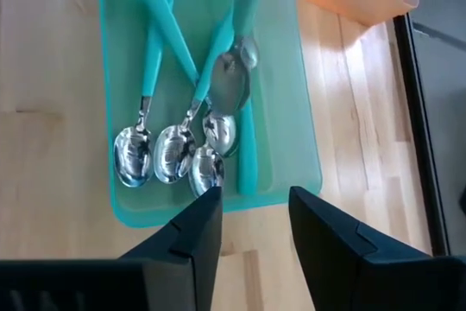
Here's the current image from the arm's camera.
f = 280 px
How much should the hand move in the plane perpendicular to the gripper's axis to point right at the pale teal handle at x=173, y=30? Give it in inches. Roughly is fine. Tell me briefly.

Jog 3 inches to the left and 3 inches up.

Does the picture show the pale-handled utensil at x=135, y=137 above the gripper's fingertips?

Yes.

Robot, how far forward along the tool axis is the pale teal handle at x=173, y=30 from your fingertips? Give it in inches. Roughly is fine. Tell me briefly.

The pale teal handle at x=173, y=30 is 8 inches ahead.

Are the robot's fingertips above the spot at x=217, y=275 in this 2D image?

Yes.

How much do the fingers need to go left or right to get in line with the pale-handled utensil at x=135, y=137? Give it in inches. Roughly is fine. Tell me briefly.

About 4 inches to the left.

